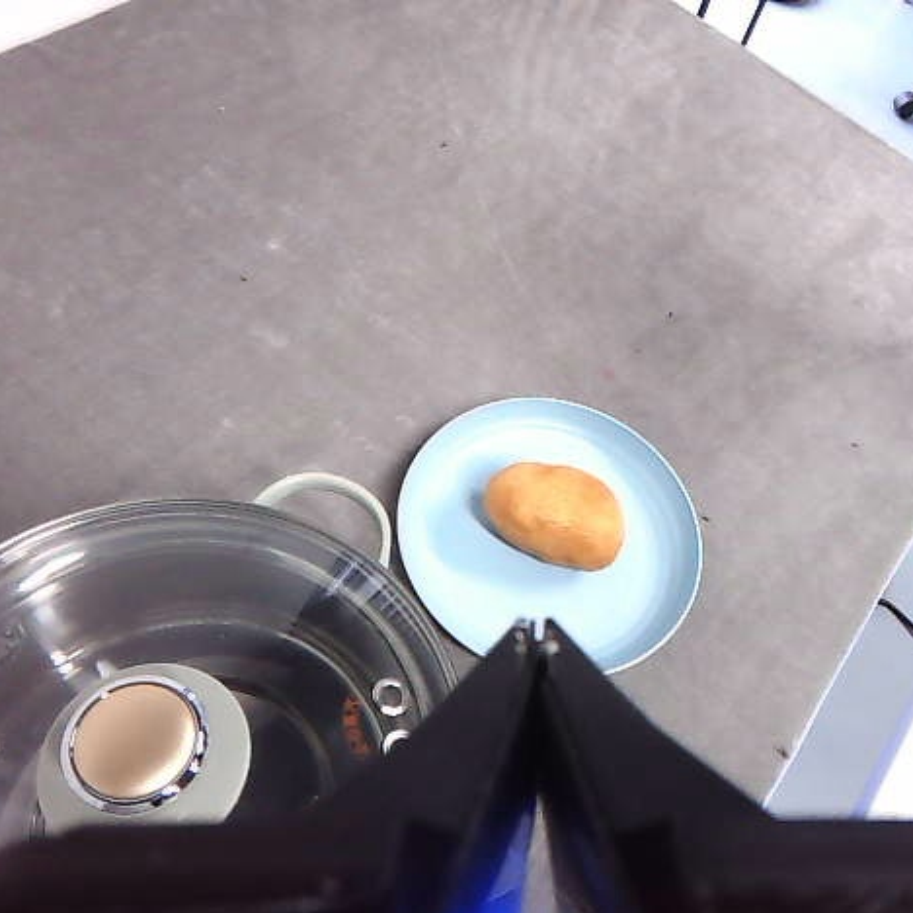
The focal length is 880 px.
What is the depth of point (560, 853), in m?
0.10
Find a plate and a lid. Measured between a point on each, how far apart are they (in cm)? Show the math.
Plate: pixel (475, 580), depth ≈ 55.6 cm
Lid: pixel (233, 594), depth ≈ 40.7 cm
Gap in the image plane ≈ 10.1 cm
Depth gap = 55.6 - 40.7 = 14.9 cm
Straight-line distance = √(gap in the image plane² + depth gap²) = √(10.1² + 14.9²) = 18.0 cm
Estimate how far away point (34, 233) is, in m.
0.62
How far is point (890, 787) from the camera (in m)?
0.59
